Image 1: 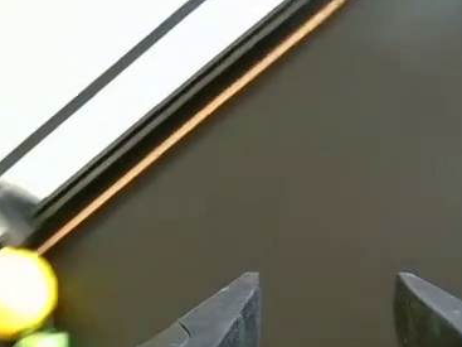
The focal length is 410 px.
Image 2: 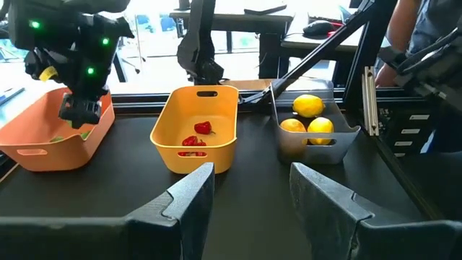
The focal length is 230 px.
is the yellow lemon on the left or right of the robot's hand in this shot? Right
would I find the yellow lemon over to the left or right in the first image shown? Left
